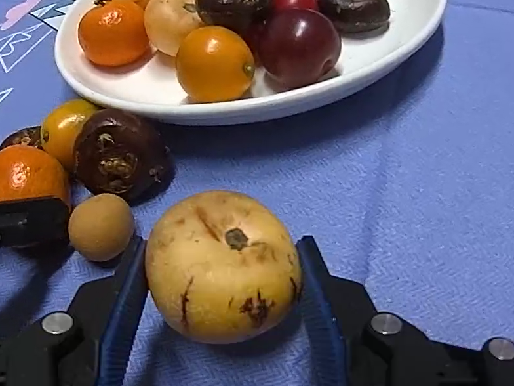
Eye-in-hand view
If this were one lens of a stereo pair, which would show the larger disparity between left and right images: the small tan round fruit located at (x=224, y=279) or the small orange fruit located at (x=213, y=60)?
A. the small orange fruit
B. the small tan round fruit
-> B. the small tan round fruit
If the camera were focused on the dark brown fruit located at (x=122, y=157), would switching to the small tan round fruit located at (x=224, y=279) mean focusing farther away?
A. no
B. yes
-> A. no
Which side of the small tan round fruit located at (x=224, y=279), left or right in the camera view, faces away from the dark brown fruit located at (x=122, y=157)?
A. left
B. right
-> B. right
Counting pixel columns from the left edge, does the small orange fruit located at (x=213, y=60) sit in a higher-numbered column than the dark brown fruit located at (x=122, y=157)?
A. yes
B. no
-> A. yes
